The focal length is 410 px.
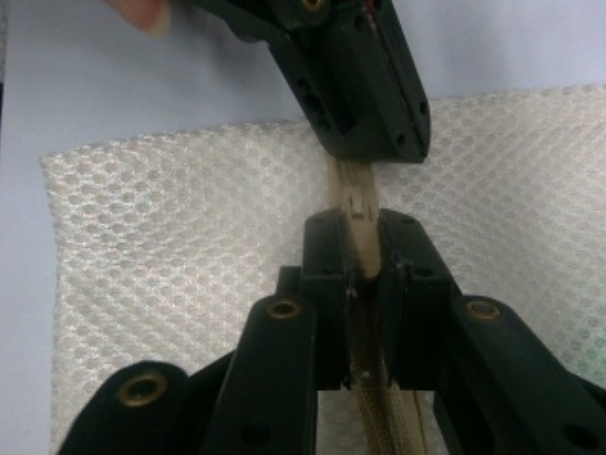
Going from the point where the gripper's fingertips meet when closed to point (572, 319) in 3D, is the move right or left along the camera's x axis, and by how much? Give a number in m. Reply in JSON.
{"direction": "right", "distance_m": 0.061}

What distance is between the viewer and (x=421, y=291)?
0.226 feet

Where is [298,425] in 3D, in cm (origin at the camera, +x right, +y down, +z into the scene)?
(-0.1, 2.3, 4.7)

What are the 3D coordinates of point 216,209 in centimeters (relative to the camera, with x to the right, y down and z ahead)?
(-2.4, -0.5, 11.6)

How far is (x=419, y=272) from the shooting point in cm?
7.1

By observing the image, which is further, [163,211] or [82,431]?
[163,211]

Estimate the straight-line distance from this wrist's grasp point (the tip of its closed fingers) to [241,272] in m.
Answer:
0.03

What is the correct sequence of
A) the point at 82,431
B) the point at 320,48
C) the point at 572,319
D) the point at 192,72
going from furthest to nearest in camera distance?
the point at 192,72 > the point at 572,319 > the point at 320,48 > the point at 82,431

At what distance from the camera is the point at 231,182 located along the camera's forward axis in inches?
4.64

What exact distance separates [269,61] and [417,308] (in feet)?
0.31

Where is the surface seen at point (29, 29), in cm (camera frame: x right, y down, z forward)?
(-8.7, -6.3, 13.3)

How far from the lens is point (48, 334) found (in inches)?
4.35

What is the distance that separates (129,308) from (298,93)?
0.07 metres

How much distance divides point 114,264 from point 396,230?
76mm

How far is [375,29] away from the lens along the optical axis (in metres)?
0.08

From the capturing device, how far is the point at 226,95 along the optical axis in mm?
127

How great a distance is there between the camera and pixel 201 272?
113mm

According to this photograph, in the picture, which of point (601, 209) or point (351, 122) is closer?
point (351, 122)

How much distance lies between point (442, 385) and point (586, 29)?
0.438ft

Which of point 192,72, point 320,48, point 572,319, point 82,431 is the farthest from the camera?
point 192,72

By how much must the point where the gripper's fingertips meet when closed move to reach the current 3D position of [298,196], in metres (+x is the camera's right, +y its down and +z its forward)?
(-0.014, -0.015, 0.006)

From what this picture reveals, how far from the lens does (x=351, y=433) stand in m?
0.09

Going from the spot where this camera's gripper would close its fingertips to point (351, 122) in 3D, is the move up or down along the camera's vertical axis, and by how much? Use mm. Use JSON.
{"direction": "up", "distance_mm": 30}

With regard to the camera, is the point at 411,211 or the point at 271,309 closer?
the point at 271,309

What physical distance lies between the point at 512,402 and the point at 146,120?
0.388ft

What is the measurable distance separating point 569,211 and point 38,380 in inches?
6.00

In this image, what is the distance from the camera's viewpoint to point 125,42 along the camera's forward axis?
13.2 cm
